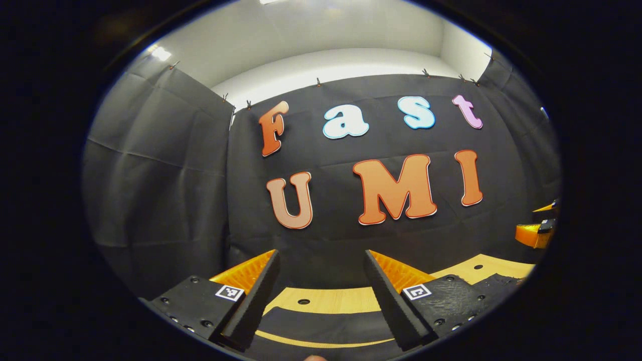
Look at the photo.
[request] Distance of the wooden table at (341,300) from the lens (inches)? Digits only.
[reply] 22.9
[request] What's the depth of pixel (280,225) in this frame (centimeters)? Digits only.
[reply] 87.0
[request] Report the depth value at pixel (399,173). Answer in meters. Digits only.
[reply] 0.683
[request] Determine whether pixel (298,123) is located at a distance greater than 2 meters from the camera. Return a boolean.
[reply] false
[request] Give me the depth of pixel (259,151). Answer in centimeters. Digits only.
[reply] 99.0
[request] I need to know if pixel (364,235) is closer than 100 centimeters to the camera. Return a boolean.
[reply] true
